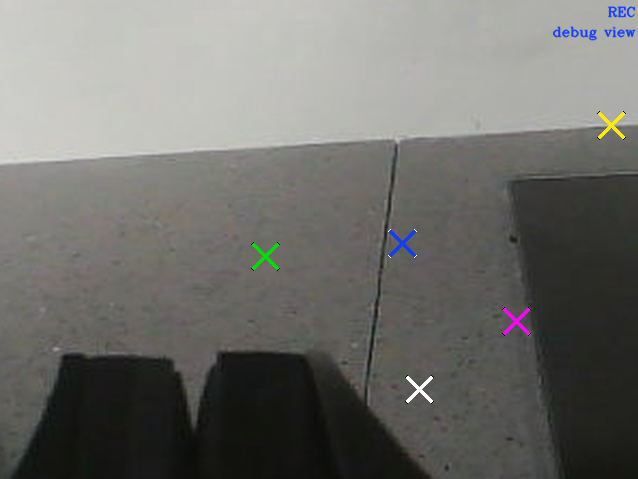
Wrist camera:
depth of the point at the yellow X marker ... 26.0 in
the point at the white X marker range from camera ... 15.6 in
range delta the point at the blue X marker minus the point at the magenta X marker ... 3.2 in
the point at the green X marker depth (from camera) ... 20.4 in
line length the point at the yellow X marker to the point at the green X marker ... 10.1 in
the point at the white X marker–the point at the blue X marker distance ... 5.3 in
